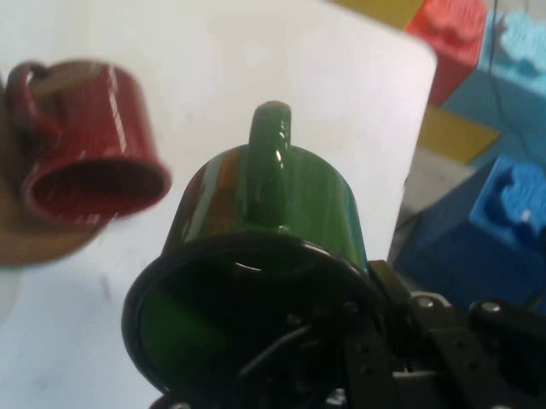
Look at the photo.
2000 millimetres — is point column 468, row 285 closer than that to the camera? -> yes
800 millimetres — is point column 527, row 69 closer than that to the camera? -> no
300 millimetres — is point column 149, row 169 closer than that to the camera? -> no
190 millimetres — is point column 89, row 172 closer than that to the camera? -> no
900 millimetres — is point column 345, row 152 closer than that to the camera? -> yes
